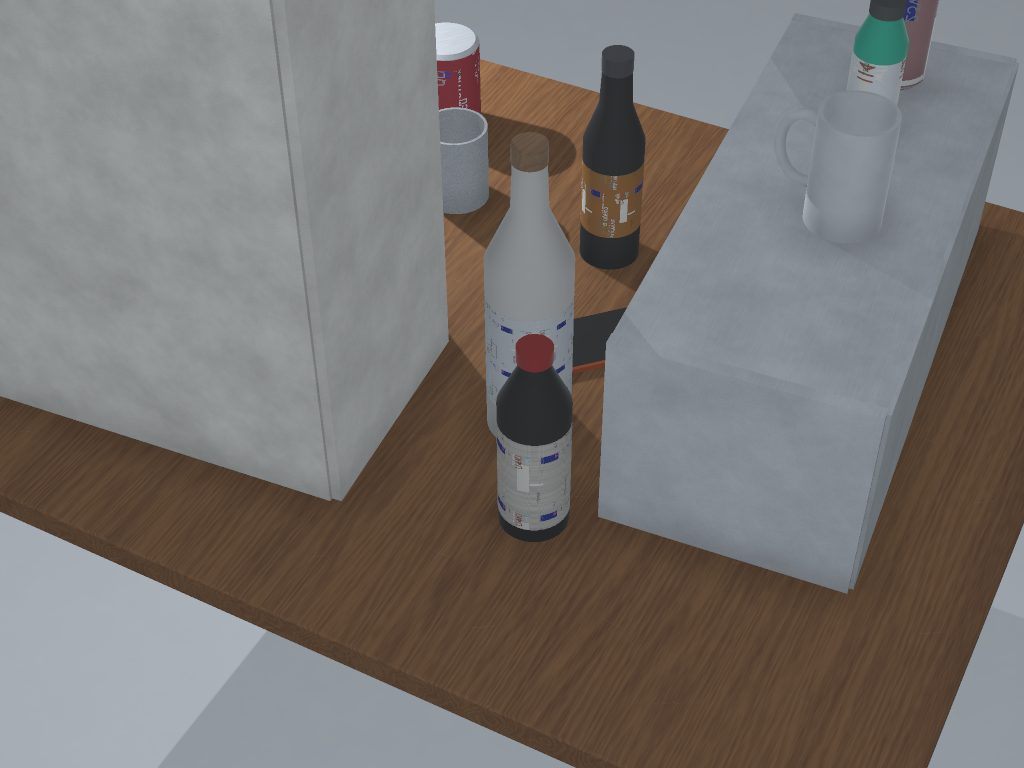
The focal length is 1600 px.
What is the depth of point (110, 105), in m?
1.171
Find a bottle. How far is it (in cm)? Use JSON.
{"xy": [880, 50], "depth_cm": 136.6}
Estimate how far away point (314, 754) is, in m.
2.262
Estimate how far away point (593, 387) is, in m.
1.482
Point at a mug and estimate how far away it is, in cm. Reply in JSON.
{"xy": [463, 160], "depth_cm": 163.0}
